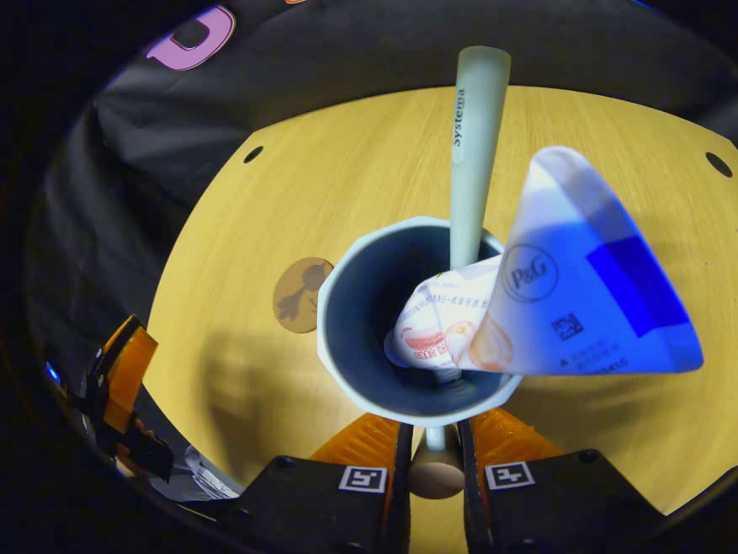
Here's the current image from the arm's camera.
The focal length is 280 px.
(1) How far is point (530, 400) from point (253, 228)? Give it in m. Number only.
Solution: 0.382
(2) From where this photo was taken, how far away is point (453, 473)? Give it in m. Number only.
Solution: 0.063
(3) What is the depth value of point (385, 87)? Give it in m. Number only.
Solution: 0.378
